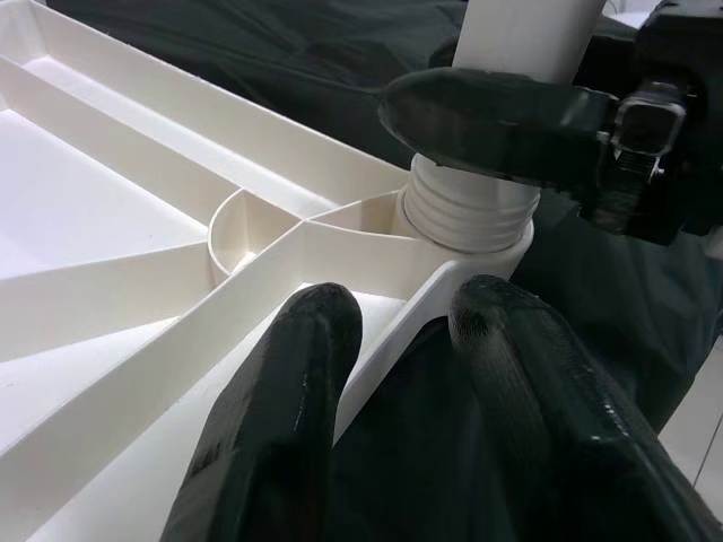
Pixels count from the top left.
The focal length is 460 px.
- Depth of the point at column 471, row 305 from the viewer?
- The point at column 471, row 305 lies at roughly 8.7 centimetres from the camera.
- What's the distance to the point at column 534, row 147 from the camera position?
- The estimated depth of the point at column 534, row 147 from the camera is 10.7 centimetres.
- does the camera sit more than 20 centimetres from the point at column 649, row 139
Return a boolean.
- False
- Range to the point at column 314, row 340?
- From the viewpoint of this photo, the point at column 314, row 340 is 7.3 centimetres away.
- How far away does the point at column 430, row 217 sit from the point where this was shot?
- The z-distance from the camera to the point at column 430, row 217 is 15.9 centimetres.
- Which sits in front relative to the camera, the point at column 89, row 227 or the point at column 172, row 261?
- Between the point at column 89, row 227 and the point at column 172, row 261, the lens is nearest to the point at column 172, row 261.
